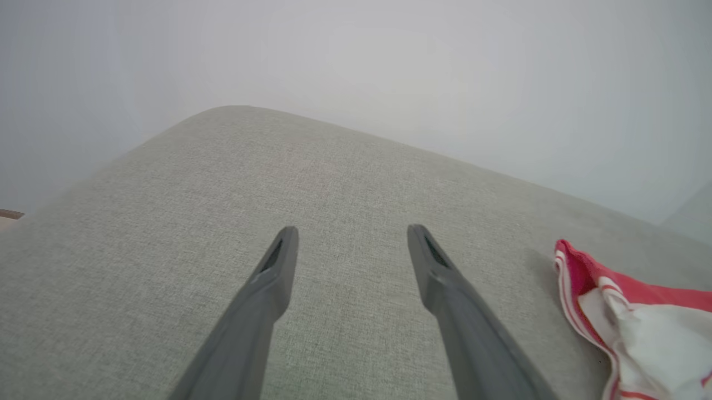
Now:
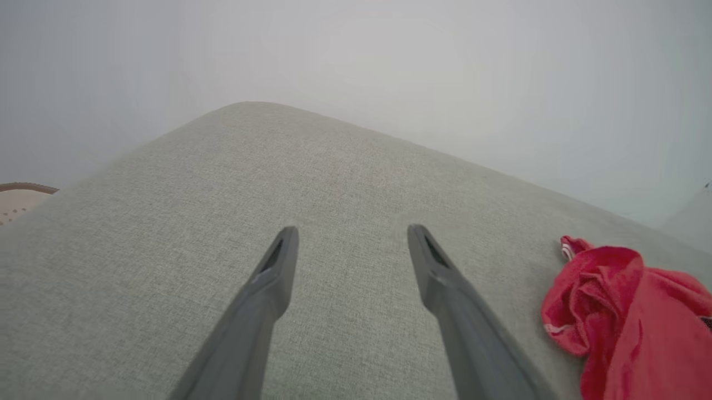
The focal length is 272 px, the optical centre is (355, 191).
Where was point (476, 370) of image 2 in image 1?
on the gripper
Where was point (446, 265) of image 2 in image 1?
on the gripper
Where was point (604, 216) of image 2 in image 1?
[623, 225]
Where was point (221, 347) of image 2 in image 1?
on the gripper
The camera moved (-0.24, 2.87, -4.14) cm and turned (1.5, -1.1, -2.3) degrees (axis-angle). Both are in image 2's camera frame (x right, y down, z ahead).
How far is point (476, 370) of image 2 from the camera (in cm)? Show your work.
Match in image 1: it moves with the camera, so can't triangulate
Estimated depth ≈ 5.5 cm
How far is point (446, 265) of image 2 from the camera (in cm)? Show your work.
Match in image 1: it moves with the camera, so can't triangulate
Estimated depth ≈ 7.6 cm
